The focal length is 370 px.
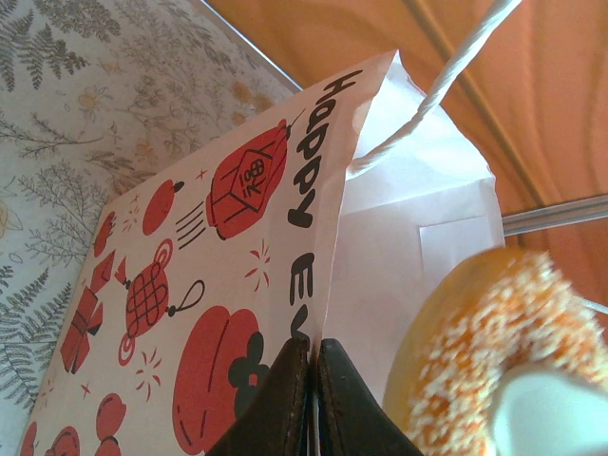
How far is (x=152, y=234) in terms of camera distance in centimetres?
20.0

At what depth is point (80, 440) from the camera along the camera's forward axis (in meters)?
0.18

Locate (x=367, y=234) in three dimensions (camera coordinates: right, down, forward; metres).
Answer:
(0.041, 0.005, 0.242)

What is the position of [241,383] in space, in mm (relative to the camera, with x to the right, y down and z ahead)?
(-20, 50, 119)

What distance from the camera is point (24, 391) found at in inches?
9.51

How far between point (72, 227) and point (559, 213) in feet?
2.88

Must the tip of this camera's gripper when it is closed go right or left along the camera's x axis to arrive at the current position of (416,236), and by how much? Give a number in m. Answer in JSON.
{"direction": "right", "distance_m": 0.065}

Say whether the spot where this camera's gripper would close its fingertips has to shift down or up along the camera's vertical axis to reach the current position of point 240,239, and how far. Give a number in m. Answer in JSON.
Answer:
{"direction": "up", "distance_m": 0.028}

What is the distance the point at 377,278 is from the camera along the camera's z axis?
9.11 inches

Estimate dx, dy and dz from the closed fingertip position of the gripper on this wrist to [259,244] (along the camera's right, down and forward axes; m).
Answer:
(-0.018, -0.027, 0.038)

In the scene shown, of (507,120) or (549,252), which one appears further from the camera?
(549,252)

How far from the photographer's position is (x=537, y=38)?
47.2cm

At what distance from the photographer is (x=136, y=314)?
182 mm

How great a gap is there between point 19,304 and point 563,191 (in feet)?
2.88

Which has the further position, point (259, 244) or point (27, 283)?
point (27, 283)

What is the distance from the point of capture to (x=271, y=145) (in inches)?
5.87

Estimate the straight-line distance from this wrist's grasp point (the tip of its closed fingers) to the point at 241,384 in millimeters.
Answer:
36

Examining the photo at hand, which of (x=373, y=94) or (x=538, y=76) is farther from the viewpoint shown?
(x=538, y=76)

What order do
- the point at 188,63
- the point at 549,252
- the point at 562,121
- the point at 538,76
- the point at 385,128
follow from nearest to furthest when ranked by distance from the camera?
the point at 385,128
the point at 188,63
the point at 538,76
the point at 562,121
the point at 549,252

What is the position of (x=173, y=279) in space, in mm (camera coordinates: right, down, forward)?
(-59, 24, 167)

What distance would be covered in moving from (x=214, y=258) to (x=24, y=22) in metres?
0.29

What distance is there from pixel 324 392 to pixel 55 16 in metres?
0.38

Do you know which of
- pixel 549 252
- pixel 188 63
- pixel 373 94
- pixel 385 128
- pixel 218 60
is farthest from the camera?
pixel 549 252

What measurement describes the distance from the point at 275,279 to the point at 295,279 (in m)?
0.01

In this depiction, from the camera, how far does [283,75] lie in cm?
52.5

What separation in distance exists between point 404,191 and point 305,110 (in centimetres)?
10.3

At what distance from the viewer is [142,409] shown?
153 mm
